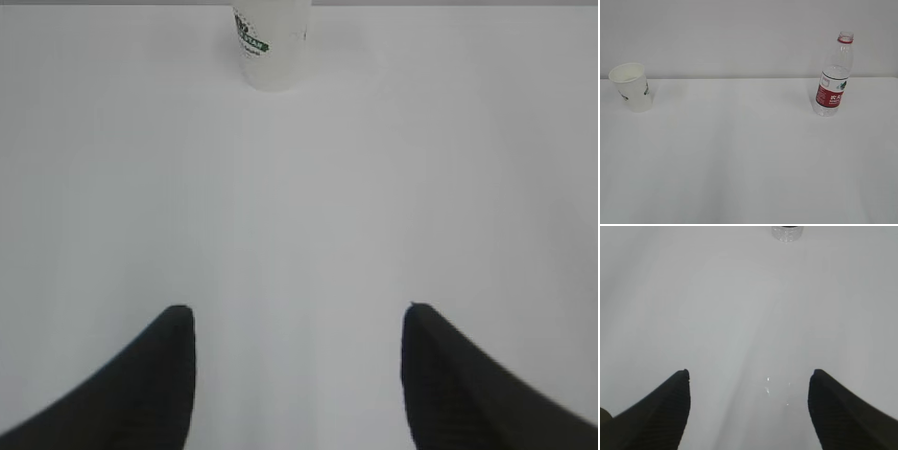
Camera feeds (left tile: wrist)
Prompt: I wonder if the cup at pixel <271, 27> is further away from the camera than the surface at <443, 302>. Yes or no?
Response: Yes.

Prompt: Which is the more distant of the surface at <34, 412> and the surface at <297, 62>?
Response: The surface at <297, 62>.

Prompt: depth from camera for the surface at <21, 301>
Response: 0.385 m.

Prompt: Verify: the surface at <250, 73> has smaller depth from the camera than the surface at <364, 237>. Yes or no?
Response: No.

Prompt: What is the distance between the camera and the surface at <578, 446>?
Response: 0.068 m.

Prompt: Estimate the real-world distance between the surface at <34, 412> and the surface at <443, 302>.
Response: 0.296 m.

